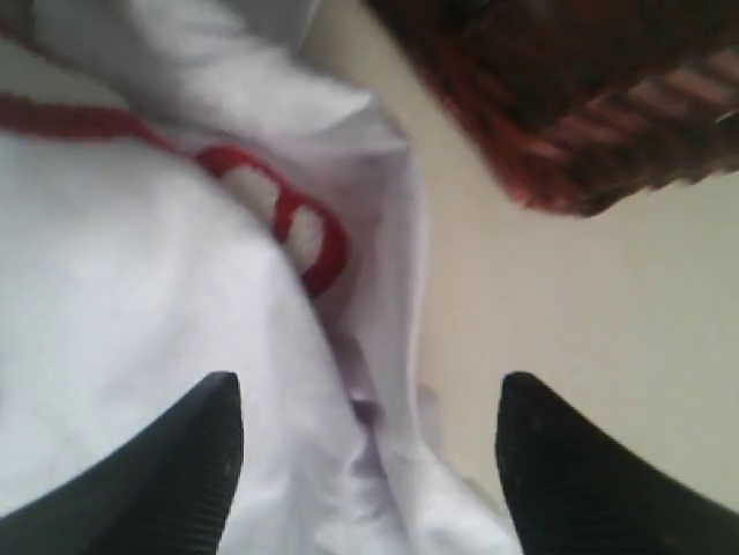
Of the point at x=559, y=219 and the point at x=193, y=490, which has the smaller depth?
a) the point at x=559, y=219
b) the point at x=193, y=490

b)

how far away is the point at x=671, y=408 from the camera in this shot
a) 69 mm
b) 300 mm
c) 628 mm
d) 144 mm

b)

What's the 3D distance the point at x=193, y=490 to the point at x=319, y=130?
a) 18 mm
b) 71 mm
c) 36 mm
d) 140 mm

d)

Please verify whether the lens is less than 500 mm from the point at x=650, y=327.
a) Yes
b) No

a)

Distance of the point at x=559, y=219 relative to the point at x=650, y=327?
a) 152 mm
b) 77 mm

b)

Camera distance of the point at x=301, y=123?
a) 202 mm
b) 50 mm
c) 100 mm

a)

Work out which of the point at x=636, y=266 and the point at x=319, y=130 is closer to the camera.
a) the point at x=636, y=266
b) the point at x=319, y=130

b)

